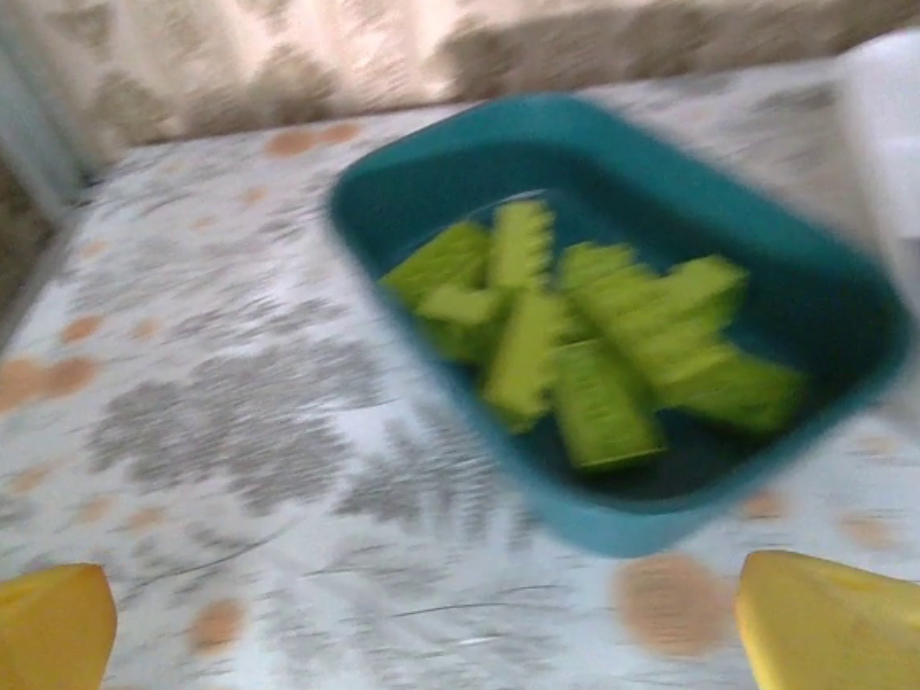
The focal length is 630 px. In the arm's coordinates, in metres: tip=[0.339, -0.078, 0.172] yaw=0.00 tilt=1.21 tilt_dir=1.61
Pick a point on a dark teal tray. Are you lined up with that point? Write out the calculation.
Dark teal tray: at (647, 529)
Spot straight below the gripper: below the image
Gap right in the image: about 0.061 m
Gap up in the image: about 0.059 m
Image right, in the arm's axes = (cos(yaw), sin(yaw)) = (cos(0.00), sin(0.00)) = (1.000, 0.000)
Image up, in the arm's axes = (-sin(yaw), cos(yaw)) = (0.000, 1.000)
Move = gap right * image right + gap up * image up = 0.061 * (1.000, 0.000) + 0.059 * (0.000, 1.000) = (0.061, 0.059) m
Goal = tip + move = (0.339, -0.078) + (0.061, 0.059) = (0.400, -0.019) m
Distance to move = sqrt(0.061^2 + 0.059^2) = 0.085 m
Lined up (within 0.02 m)? 0.085 >= 0.02, so no
